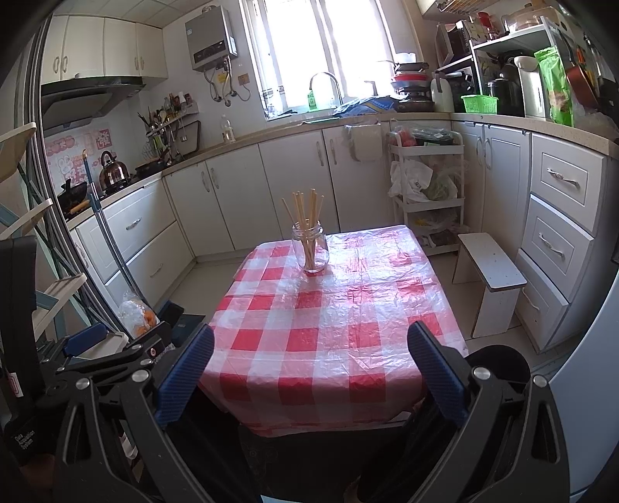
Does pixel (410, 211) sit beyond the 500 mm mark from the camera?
Yes.
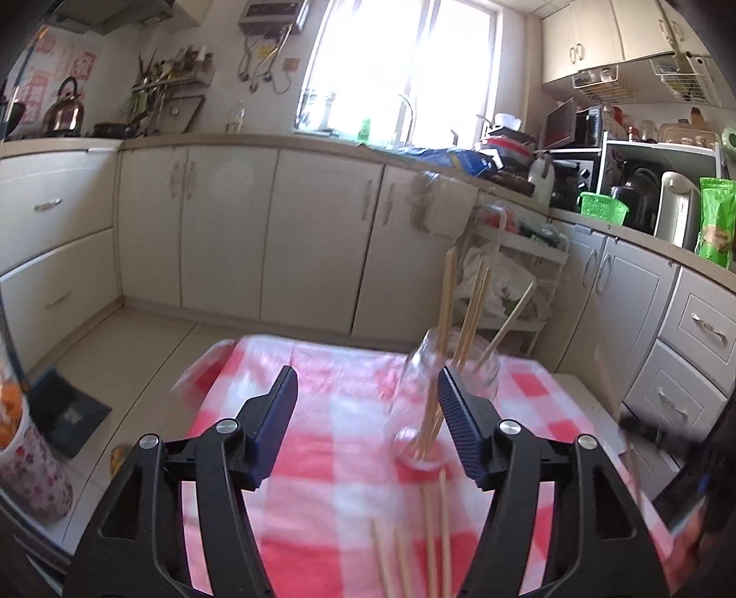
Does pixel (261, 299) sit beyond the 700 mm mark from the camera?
Yes.
